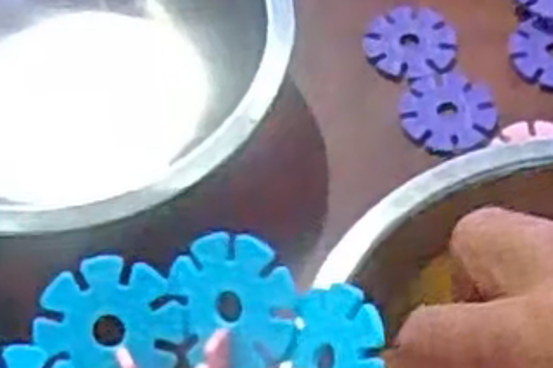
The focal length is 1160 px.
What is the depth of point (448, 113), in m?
0.386
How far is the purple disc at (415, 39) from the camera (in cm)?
41.0
